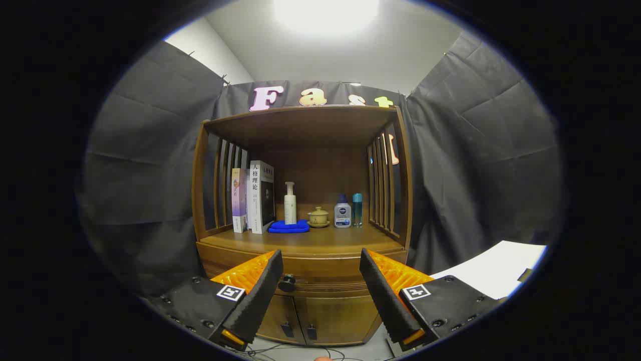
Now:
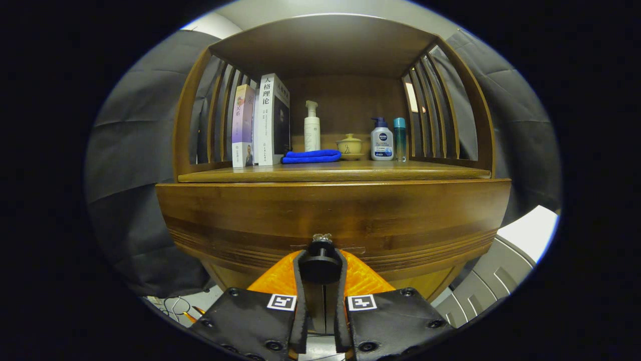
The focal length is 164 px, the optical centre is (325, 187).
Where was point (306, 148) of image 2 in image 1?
[285, 219]
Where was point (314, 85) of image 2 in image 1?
[294, 157]
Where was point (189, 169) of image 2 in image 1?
[206, 234]
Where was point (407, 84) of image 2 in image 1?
[370, 156]
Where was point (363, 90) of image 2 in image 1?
[333, 164]
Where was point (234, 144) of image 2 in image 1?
[234, 217]
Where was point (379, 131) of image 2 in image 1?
[340, 206]
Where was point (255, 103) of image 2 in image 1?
[246, 184]
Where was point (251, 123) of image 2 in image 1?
[245, 200]
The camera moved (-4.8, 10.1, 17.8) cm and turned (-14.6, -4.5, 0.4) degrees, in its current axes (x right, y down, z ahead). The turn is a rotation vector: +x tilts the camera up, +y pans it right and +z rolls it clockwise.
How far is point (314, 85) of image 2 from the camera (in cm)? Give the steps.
In image 1: (294, 157)
Lens distortion: too large to triangulate
Estimated depth ≈ 47.7 cm
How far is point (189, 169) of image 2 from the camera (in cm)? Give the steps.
In image 1: (206, 234)
Lens distortion: too large to triangulate
Estimated depth ≈ 23.6 cm
